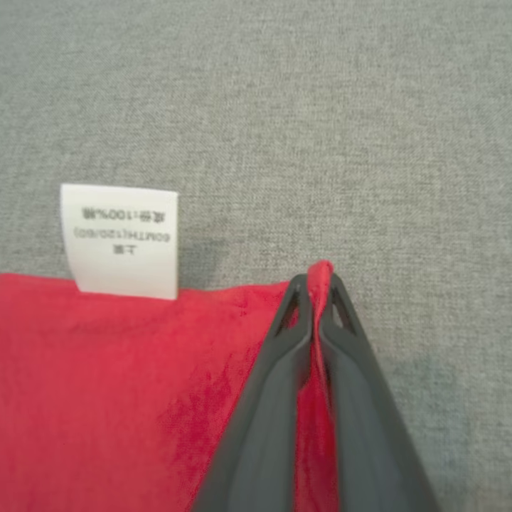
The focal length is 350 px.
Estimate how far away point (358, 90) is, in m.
0.14
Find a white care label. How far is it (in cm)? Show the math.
Position in the image: (119, 240)
Opposite edges: (63, 237), (177, 245)
Span in the image = √((177 − 63)² + (245 − 237)²) = 114 px
True span ≈ 2.8 cm
Distance from the camera = focal length × true span / span in the image = 350 × 2.8 / 114 = 8.6 cm
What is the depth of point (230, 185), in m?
0.12
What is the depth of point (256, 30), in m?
0.15
